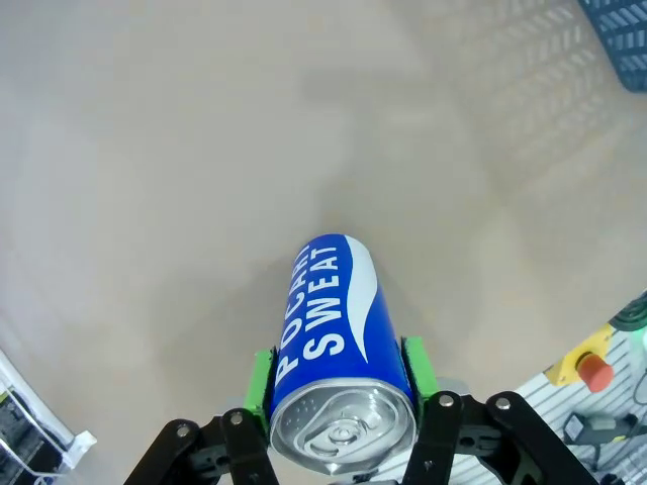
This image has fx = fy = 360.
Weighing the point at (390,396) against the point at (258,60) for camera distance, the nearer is the point at (390,396).
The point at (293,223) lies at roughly 9.1 inches from the camera.
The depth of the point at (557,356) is 10.3 inches.
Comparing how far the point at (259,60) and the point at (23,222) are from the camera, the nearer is the point at (259,60).
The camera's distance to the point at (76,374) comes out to 10.8 inches.
